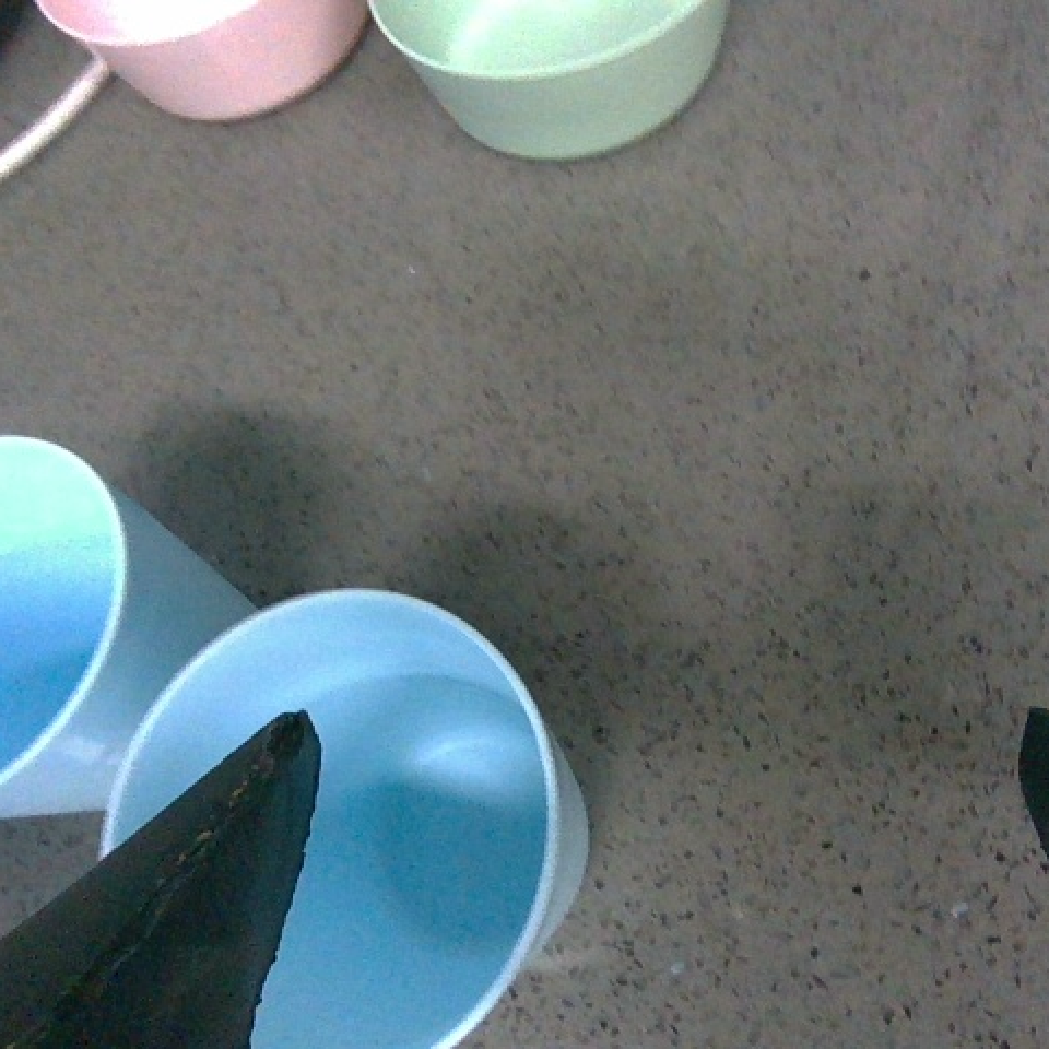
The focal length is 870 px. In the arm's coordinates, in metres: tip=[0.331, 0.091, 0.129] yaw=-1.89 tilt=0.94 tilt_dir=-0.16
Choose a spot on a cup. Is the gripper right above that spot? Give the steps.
Cup: at (40, 606)
Going straight down, the gripper lands at: (706, 821)
Error right in the image ≈ -0.162 m
Error up in the image ≈ 0.048 m
Image right, in the arm's axes = (cos(yaw), sin(yaw)) = (cos(-1.89), sin(-1.89)) = (-0.314, -0.949)
Image up, in the arm's axes = (-sin(yaw), cos(yaw)) = (0.949, -0.314)
Move = error right * image right + error up * image up = -0.162 * (-0.314, -0.949) + 0.048 * (0.949, -0.314) = (0.096, 0.139) m
Target = tip + move = (0.331, 0.091) + (0.096, 0.139) = (0.427, 0.230) m
Length of the move = sqrt(0.096^2 + 0.139^2) = 0.169 m
Lined up (within 0.02 m)? 0.169 >= 0.02, so no
